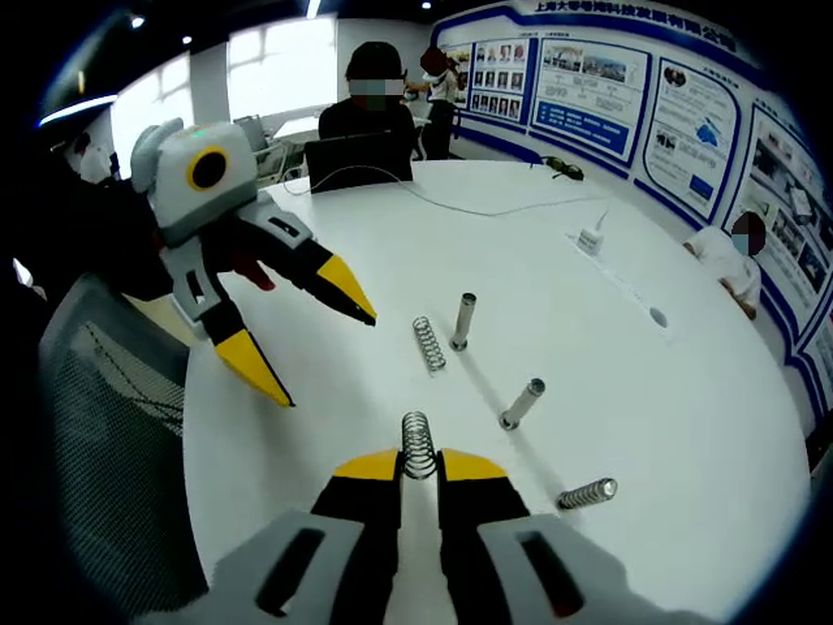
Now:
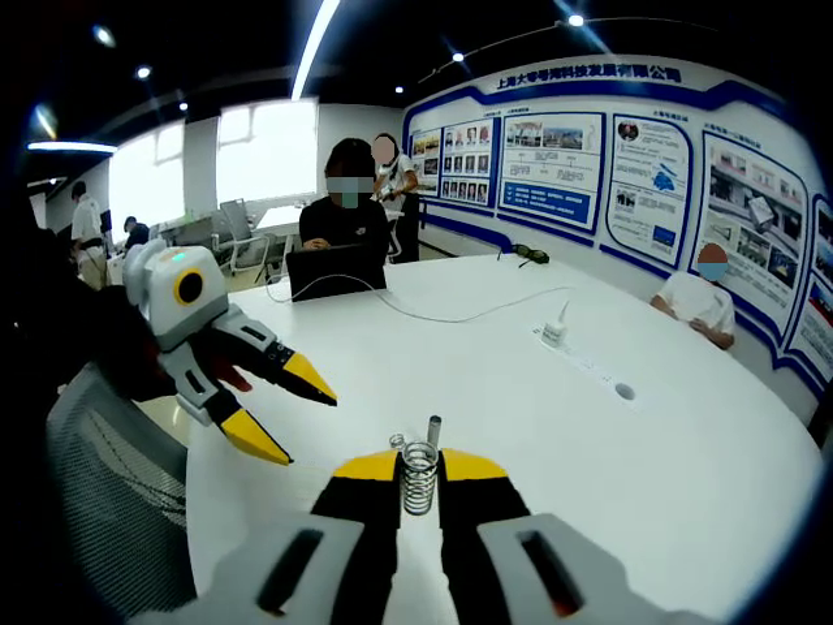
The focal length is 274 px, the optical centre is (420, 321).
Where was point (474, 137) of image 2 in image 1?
[508, 54]
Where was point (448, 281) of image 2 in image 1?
[478, 179]
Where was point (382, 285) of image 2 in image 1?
[408, 178]
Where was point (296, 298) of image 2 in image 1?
[315, 190]
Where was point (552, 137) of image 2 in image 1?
[593, 65]
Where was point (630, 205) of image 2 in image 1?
[670, 147]
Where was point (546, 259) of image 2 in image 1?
[580, 176]
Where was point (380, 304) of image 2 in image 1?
[406, 194]
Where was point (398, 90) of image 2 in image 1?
[426, 6]
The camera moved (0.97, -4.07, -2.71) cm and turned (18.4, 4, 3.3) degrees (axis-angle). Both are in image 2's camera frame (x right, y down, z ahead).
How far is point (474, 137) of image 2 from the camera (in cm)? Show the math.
Same point in image 1: (508, 54)
Lens distortion: too large to triangulate
Estimated depth ≈ 270.4 cm
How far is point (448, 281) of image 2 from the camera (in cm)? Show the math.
Same point in image 1: (478, 179)
Lens distortion: too large to triangulate
Estimated depth ≈ 71.2 cm
